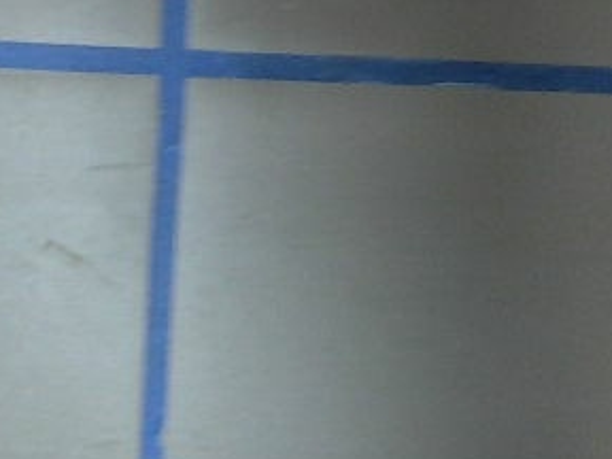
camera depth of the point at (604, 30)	0.404 metres
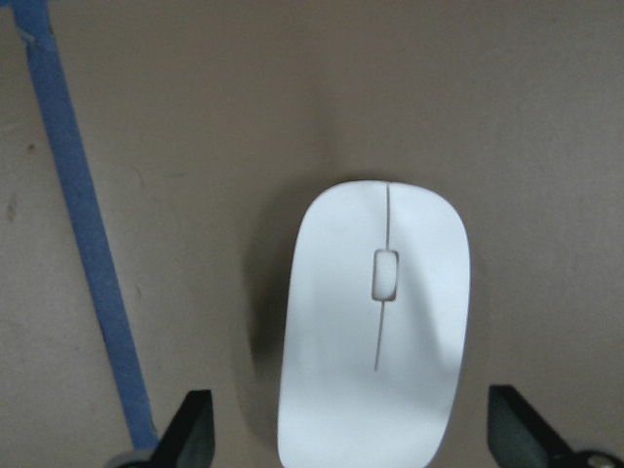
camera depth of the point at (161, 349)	0.162 metres
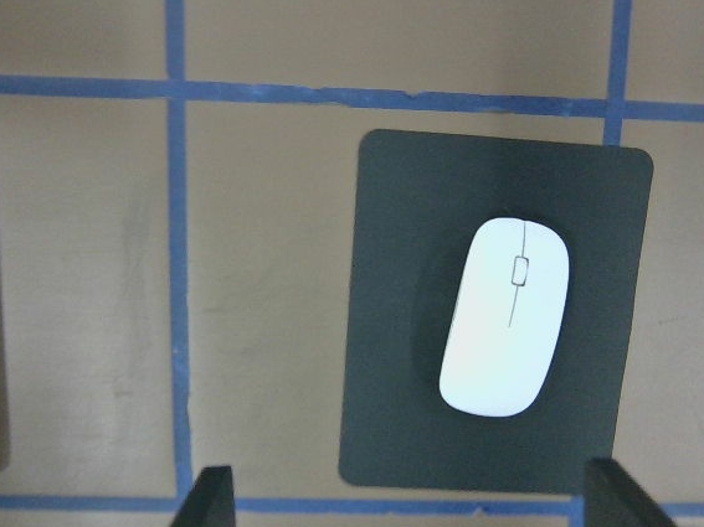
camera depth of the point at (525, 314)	0.307 metres
